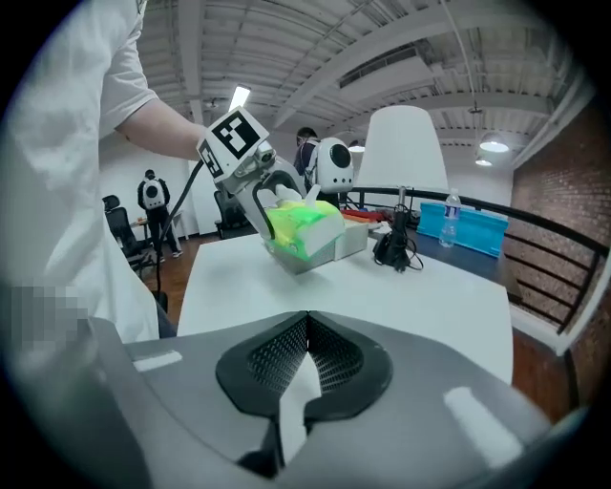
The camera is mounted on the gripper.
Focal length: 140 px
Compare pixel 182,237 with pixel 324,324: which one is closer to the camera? pixel 324,324
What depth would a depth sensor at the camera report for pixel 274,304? 0.243m
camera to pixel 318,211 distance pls 0.198m
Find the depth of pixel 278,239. 0.224m
